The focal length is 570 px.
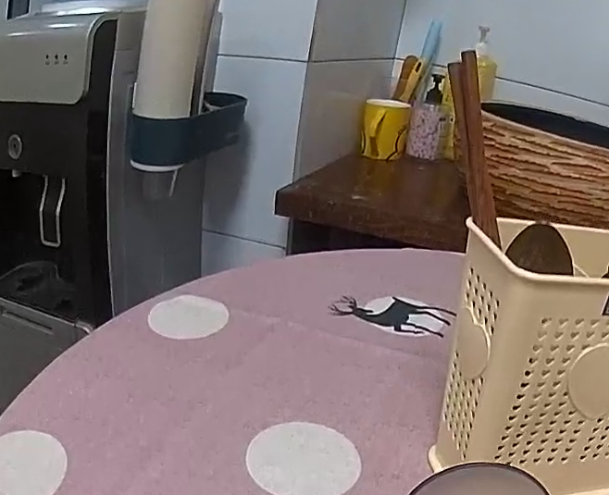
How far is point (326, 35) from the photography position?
32.74 inches

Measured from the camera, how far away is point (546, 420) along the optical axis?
25.6 cm

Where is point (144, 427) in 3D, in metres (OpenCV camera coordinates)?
(-0.108, 0.108, 0.345)

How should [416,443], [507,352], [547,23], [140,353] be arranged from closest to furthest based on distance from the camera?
[507,352] → [416,443] → [140,353] → [547,23]

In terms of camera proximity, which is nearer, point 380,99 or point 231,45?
point 231,45

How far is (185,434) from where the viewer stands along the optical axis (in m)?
0.340

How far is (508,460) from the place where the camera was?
26.8 centimetres

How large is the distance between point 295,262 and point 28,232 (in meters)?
0.477

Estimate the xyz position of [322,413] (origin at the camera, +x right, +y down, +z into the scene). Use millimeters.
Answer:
(10, 108, 363)

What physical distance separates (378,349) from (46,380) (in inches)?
10.21

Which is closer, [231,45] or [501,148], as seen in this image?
[501,148]

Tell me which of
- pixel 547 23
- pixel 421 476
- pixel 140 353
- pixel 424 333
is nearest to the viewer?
pixel 421 476

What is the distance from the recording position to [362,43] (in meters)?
0.966

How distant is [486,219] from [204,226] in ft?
2.489

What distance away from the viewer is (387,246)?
0.783 m

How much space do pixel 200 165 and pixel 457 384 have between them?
0.713m

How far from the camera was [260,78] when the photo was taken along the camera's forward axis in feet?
2.779

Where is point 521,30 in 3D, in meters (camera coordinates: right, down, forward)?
(0.390, -0.448, 1.014)

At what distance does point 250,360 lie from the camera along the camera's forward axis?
1.373 feet

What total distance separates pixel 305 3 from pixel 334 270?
1.442ft

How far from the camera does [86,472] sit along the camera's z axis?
30.5cm

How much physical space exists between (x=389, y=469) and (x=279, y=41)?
0.674 meters

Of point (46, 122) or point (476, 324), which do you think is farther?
point (46, 122)
